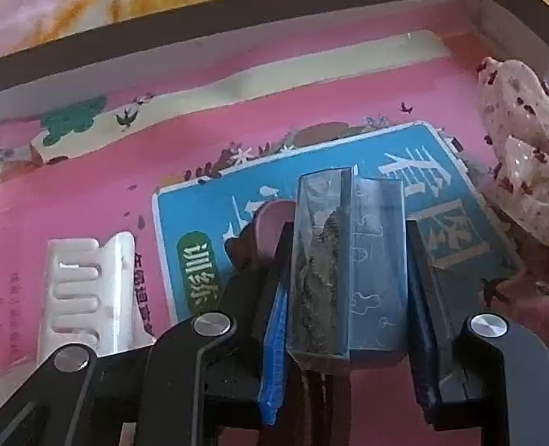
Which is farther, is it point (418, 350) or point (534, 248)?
point (534, 248)

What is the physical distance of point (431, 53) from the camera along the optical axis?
222 millimetres

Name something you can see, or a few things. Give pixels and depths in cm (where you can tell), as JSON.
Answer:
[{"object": "white comb clip", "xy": [89, 295], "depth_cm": 11.9}, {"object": "small clear plastic case", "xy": [341, 271]}, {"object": "blue card", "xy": [422, 175], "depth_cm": 17.6}, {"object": "shallow cardboard box", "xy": [227, 23], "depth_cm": 21.2}]

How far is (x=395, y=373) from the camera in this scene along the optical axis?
136mm

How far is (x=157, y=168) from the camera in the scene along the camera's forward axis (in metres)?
0.19

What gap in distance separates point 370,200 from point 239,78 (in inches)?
5.43

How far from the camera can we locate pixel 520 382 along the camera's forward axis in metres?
0.06

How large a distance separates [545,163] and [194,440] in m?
0.12

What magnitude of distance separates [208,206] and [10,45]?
0.685ft

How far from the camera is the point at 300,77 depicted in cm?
21.6

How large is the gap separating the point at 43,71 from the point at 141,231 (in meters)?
0.10

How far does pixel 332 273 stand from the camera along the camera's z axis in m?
0.10

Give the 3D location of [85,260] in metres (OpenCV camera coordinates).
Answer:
(-0.054, 0.012, 0.124)

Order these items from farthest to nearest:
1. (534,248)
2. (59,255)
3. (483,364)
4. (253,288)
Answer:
(534,248) → (59,255) → (253,288) → (483,364)

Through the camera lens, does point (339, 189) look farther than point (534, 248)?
No

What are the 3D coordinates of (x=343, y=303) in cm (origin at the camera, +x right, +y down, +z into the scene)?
(1.3, 1.7, 9.3)

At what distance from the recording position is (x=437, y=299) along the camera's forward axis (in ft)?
0.28

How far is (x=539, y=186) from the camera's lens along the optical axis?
12.2 centimetres
